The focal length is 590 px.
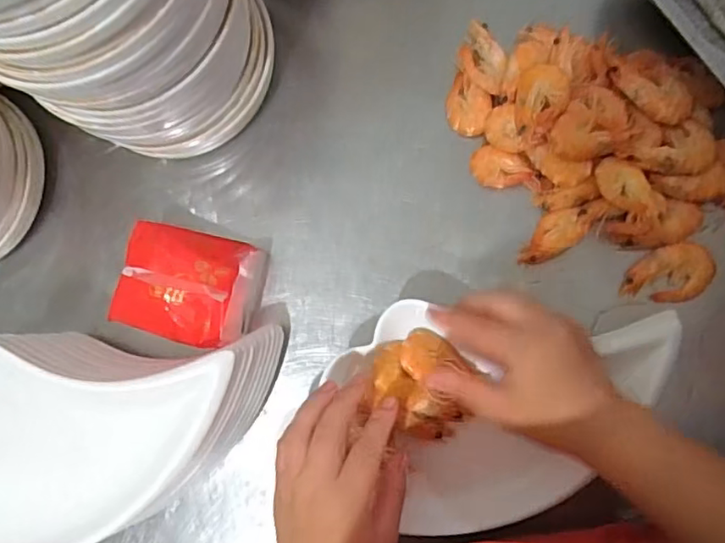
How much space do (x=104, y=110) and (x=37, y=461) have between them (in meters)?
0.275

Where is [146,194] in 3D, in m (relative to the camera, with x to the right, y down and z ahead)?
(-0.209, -0.075, 0.571)

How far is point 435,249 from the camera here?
534 millimetres

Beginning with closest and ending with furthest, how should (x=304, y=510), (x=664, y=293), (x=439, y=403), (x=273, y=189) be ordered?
(x=304, y=510) < (x=439, y=403) < (x=664, y=293) < (x=273, y=189)

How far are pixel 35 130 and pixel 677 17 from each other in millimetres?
584

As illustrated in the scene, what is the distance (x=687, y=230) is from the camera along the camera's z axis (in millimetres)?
493

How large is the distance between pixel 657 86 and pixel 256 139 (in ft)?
1.166

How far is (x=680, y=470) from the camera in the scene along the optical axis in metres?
0.349

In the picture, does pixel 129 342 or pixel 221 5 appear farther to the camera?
pixel 129 342

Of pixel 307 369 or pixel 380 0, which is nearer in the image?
pixel 307 369

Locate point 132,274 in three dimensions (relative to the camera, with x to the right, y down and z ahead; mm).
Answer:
(-196, 3, 503)

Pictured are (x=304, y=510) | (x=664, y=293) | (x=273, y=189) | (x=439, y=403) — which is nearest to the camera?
(x=304, y=510)

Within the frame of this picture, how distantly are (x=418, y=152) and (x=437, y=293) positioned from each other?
131 millimetres

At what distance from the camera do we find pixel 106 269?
1.882ft

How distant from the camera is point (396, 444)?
18.10 inches

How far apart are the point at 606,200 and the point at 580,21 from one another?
194mm

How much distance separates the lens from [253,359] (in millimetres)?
479

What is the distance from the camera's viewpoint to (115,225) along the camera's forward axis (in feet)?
1.893

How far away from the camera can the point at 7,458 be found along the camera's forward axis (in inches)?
18.08

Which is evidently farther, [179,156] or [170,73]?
[179,156]

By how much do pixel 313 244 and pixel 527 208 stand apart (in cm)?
19.4

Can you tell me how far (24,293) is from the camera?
0.580m

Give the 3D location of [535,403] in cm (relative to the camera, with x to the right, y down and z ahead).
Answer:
(11.0, 8.3, 37.4)
